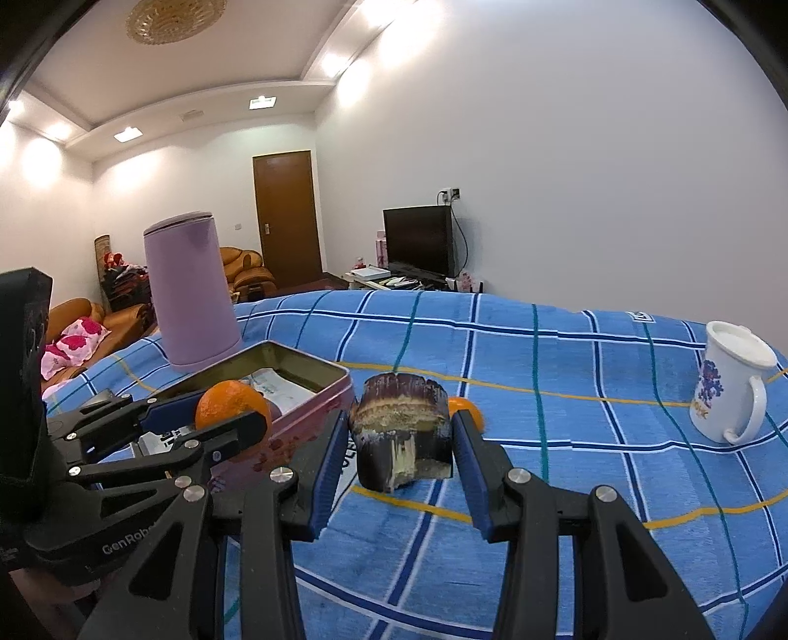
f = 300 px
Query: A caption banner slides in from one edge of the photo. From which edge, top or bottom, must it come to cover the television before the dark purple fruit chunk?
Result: Top
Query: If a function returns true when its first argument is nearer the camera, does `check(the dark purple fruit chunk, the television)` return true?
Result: Yes
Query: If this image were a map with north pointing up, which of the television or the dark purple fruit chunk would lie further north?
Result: The television
